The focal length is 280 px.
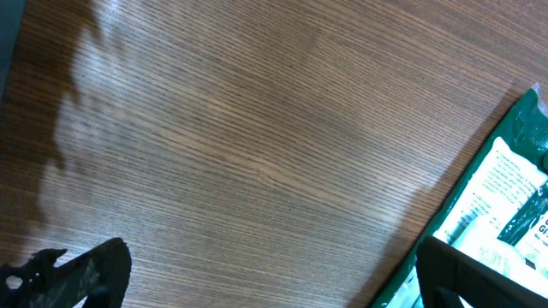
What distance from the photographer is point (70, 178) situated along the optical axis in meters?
0.15

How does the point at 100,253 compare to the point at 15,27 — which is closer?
the point at 100,253

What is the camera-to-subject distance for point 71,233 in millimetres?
158

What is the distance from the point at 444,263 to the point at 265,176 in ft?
0.37

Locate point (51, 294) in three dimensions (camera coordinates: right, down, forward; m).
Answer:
(-0.051, 0.032, 0.063)

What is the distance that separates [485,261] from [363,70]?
0.14 metres

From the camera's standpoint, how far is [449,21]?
0.608ft

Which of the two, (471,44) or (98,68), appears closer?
(98,68)

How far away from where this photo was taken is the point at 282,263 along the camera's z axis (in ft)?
0.61

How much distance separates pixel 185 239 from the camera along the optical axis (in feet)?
0.56

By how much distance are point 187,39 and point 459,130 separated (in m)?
0.19

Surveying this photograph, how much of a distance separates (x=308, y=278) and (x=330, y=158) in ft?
0.28

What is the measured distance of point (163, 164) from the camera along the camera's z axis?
0.533ft

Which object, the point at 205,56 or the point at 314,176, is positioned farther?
the point at 314,176

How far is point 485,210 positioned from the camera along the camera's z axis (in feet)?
0.65

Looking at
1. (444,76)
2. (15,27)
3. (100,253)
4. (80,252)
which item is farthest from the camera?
(444,76)

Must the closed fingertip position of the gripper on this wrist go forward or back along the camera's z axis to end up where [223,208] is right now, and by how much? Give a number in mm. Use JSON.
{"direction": "forward", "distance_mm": 78}

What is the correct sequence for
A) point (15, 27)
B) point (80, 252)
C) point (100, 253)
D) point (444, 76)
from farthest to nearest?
point (444, 76), point (80, 252), point (15, 27), point (100, 253)

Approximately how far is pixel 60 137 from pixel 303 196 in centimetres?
14.4

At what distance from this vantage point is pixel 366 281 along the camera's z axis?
0.20 m

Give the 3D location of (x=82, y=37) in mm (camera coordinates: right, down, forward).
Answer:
(-102, -62, 146)

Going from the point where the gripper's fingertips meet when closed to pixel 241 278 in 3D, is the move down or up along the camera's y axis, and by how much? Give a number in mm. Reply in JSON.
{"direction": "down", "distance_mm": 47}

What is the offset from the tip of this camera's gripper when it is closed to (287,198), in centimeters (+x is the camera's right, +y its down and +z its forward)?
(0.9, -0.5, 8.5)

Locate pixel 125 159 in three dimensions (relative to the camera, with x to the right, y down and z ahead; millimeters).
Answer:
(-85, 3, 158)

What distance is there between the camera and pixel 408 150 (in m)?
0.19

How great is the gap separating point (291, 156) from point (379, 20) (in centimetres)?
10.3

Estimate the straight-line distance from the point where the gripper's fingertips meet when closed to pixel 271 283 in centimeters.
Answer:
10.6
